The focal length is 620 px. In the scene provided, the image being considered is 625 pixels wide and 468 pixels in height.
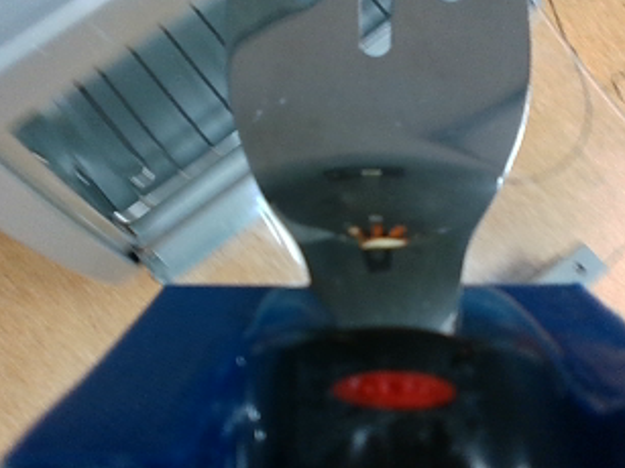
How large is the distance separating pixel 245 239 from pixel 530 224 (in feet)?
0.643

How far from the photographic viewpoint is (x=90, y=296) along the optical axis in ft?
1.321

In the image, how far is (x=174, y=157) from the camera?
29.0cm

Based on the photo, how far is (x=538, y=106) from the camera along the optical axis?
17.52 inches

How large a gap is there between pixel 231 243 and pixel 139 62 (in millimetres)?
150

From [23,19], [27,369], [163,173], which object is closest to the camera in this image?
[23,19]

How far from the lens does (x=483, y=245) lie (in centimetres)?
42.5

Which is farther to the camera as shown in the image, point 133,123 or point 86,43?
point 133,123

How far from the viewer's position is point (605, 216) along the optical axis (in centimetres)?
43.5

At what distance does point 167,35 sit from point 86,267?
0.114 meters

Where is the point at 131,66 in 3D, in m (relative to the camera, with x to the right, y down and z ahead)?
(-0.085, -0.079, 0.294)

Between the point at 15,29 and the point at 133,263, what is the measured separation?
16.2 cm

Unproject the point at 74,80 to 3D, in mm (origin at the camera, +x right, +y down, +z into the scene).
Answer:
(-74, -48, 194)

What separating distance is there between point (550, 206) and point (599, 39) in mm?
134

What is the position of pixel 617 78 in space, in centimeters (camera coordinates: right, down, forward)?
(22.2, -11.3, 45.3)

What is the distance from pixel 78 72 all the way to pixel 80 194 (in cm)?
6.9

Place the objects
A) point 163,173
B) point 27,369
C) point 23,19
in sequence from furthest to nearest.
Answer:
point 27,369, point 163,173, point 23,19

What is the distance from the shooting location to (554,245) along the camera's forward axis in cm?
42.9

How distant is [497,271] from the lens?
423mm

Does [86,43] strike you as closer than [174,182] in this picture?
Yes

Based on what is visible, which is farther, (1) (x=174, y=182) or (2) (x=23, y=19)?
(1) (x=174, y=182)

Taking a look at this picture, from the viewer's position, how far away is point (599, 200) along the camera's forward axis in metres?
0.437

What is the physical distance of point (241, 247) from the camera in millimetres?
414
